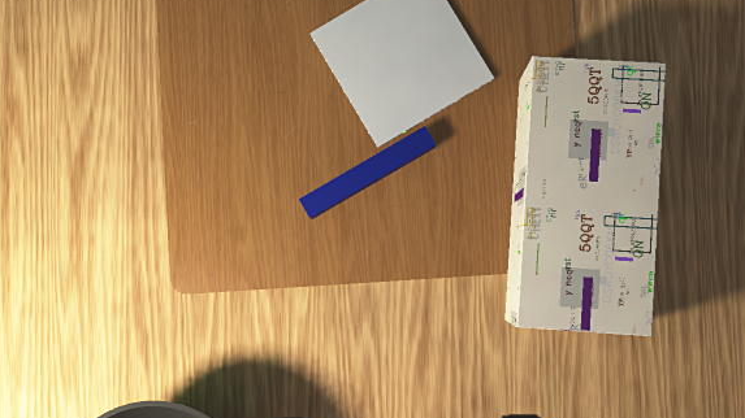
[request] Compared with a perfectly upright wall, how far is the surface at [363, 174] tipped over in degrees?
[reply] Approximately 90°
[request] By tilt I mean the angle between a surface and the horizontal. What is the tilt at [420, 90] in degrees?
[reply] Approximately 0°
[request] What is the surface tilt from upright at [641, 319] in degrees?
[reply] Approximately 90°
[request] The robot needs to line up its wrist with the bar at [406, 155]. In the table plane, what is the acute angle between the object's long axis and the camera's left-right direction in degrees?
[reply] Approximately 30°
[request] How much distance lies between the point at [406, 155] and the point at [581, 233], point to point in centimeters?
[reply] Approximately 13.6 cm
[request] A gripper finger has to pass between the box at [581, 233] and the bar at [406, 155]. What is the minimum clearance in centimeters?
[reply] Approximately 6.0 cm
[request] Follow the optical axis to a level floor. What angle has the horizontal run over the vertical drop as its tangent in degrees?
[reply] Approximately 9°
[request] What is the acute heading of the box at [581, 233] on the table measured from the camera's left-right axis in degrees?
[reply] Approximately 86°
